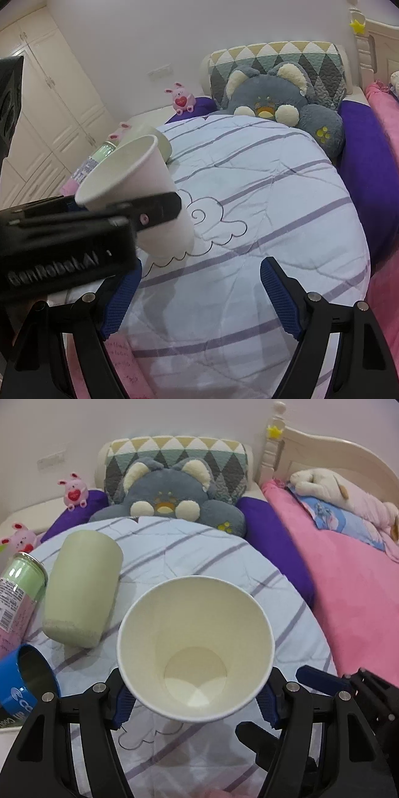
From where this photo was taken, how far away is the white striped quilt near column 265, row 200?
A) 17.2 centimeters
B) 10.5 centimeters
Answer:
A
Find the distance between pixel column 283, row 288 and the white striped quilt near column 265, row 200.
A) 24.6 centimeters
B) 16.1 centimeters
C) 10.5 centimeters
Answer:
C
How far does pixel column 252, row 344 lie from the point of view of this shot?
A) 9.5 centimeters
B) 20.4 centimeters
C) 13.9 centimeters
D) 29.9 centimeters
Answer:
A
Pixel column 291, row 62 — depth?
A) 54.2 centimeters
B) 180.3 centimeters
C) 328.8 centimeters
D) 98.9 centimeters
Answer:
A
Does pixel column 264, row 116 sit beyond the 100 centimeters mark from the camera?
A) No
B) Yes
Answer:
A
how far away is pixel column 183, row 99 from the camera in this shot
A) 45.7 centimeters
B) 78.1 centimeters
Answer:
B
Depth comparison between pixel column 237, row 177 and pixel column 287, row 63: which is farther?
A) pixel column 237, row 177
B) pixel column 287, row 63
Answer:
B
